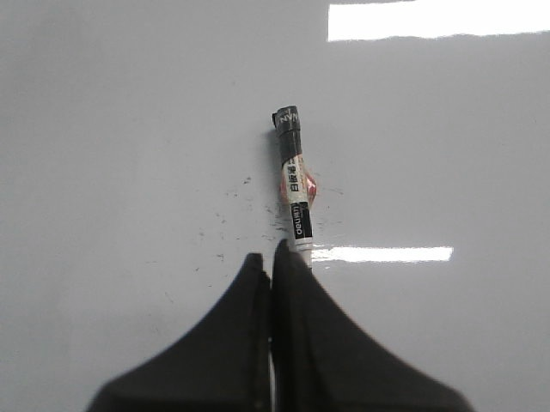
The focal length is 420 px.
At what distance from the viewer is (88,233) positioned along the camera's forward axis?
34.5cm

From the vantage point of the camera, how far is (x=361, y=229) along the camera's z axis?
346 mm

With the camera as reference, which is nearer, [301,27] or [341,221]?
[341,221]

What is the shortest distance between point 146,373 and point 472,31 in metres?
0.407

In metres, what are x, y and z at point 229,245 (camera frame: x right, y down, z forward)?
(-0.037, 0.047, 0.344)

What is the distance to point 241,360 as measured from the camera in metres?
0.067

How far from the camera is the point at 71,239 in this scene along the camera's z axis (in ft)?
1.128

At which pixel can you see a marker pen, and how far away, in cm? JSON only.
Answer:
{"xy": [294, 184], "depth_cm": 32.7}

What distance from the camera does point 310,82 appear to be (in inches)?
14.61

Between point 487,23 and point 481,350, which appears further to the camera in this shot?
point 487,23

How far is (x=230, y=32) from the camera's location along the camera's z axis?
0.380 metres

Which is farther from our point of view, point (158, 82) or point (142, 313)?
point (158, 82)

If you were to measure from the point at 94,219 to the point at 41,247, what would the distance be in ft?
0.153

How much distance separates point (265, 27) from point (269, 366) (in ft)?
1.117

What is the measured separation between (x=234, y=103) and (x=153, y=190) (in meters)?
0.101

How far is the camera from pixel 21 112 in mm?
364

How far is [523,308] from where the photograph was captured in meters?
0.332

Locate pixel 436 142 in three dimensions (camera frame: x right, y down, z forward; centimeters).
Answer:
(13.6, -3.7, 36.0)
